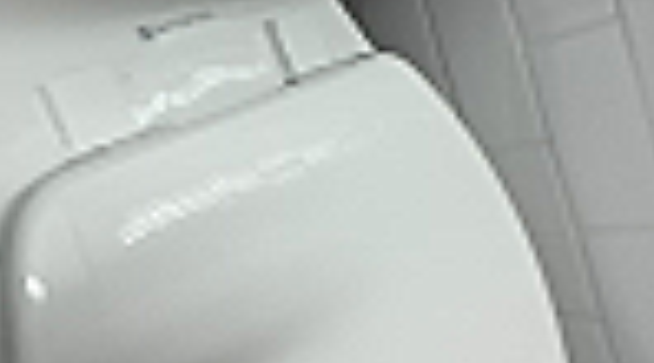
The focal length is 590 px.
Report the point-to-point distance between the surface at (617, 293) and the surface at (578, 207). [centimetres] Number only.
6.2
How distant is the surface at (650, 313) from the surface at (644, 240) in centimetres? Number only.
5.0
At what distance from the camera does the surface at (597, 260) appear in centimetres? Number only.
38.4
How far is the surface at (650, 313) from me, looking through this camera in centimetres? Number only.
36.5
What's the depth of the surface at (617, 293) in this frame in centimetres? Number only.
37.9
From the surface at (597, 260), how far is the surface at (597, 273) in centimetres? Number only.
1.0
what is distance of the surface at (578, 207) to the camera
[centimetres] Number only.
38.8
